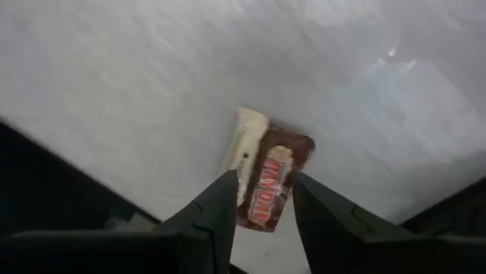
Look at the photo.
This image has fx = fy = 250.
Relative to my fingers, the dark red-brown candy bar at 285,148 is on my right.
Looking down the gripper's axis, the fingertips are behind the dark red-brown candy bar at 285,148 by seven centimetres.
